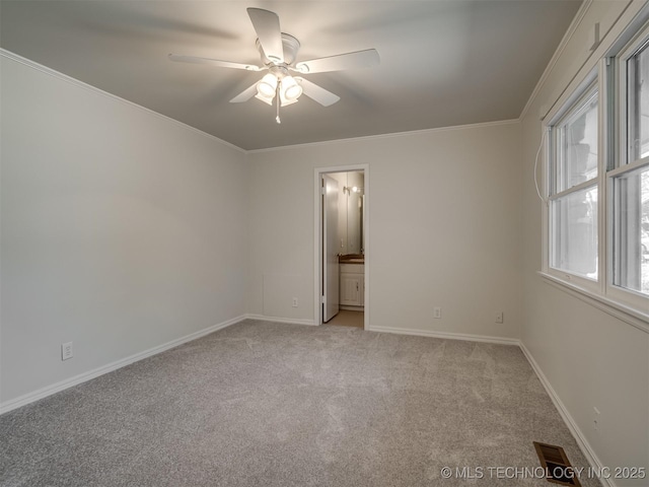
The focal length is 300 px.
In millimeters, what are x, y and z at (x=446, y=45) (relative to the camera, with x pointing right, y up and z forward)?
(824, 1336, 2031)

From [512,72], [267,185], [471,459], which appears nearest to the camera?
[471,459]

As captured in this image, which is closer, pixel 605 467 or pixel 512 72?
pixel 605 467

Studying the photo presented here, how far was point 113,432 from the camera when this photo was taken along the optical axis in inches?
73.5

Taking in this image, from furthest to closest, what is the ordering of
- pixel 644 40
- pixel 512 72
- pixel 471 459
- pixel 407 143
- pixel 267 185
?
pixel 267 185 > pixel 407 143 > pixel 512 72 > pixel 471 459 > pixel 644 40

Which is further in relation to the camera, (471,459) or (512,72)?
(512,72)

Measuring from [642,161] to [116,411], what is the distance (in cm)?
324

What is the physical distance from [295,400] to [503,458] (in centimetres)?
133

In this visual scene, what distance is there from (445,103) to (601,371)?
247 centimetres

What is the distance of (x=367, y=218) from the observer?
12.9ft

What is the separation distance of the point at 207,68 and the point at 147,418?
2.53 meters

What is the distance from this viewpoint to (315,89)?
2.15m

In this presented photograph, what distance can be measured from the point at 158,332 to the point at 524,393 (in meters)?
3.41

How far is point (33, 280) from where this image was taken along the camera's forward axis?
2.23 m

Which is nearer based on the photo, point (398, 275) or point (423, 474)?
point (423, 474)

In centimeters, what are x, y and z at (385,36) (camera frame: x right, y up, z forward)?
(40, 134, 195)

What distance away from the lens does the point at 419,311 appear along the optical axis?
374 cm

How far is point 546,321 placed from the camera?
95.7 inches

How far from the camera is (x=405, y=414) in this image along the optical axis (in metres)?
2.05

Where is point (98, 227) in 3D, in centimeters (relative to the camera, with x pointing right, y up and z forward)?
(-198, 14, 265)

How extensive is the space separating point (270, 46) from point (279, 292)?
3296 mm

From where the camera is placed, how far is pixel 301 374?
2666mm

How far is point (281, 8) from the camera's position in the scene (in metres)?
1.72
